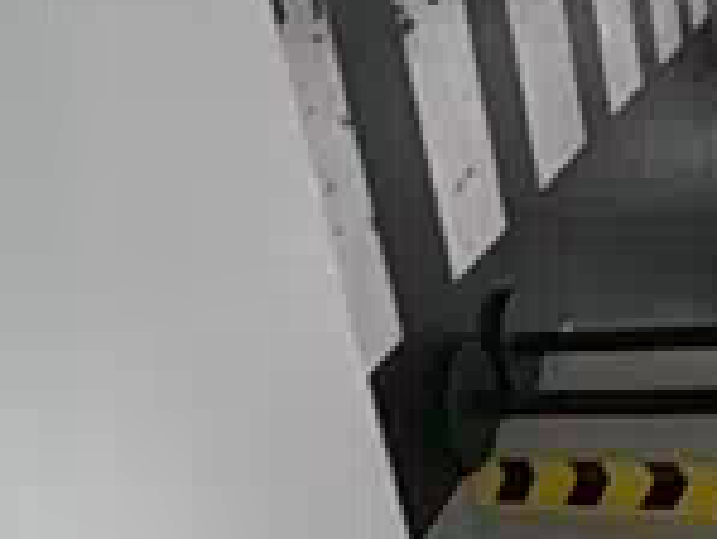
What's the z-distance of point [310, 60] from the camera? Round it.
approx. 208cm

How far is point [401, 315] from point [363, 257]? Round it.
approx. 21cm

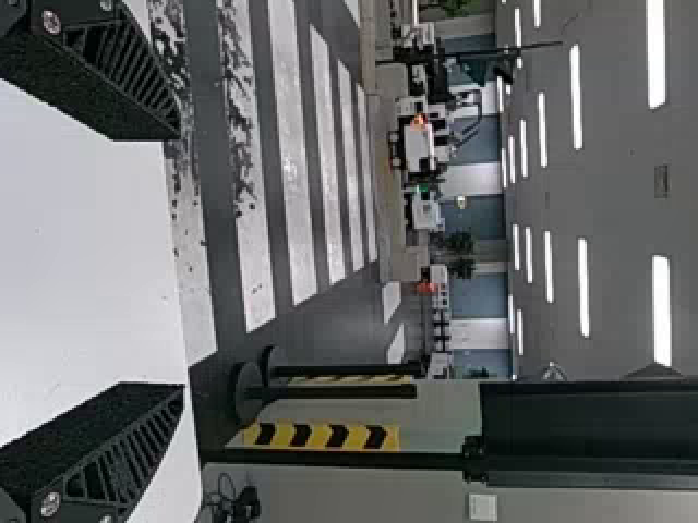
What's the z-distance of point [535, 441] from the camera? Round it.
approx. 143cm

How far is point [428, 210] from point [535, 441]? Round it.
approx. 806cm

